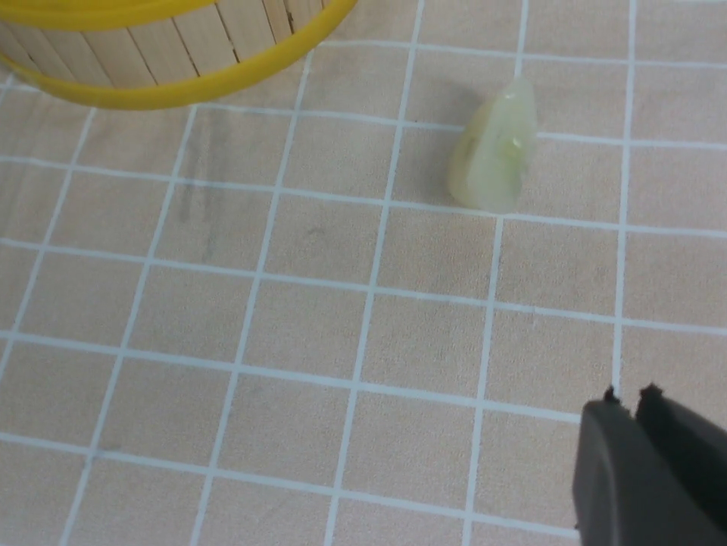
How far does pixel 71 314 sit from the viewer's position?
0.958 ft

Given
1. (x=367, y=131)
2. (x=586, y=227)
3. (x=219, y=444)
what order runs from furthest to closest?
1. (x=367, y=131)
2. (x=586, y=227)
3. (x=219, y=444)

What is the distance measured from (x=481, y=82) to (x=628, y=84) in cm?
6.4

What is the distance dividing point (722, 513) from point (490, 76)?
25.9cm

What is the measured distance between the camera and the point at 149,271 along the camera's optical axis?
0.30 meters

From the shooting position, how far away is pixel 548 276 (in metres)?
0.28

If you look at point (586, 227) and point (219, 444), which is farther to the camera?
point (586, 227)

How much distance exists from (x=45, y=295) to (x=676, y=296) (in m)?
0.26

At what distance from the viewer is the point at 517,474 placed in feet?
0.83

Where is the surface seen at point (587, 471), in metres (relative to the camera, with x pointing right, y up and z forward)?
(0.036, -0.032, 0.112)

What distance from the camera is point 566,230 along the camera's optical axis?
288 millimetres

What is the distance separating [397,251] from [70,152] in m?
0.16

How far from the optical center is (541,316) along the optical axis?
0.28 m

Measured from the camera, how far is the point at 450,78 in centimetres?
32.1

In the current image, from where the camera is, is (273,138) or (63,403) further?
(273,138)

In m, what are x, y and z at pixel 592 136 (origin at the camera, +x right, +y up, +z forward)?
(0.099, 0.059, 0.303)

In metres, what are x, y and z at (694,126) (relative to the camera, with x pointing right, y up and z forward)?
(0.142, 0.063, 0.301)

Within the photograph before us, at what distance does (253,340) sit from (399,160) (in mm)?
103

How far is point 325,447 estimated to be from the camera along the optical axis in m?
0.26

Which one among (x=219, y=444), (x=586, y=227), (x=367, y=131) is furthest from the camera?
(x=367, y=131)

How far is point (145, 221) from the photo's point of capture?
0.31 m

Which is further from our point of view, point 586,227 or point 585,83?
point 585,83

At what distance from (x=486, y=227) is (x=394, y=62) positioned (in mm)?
95
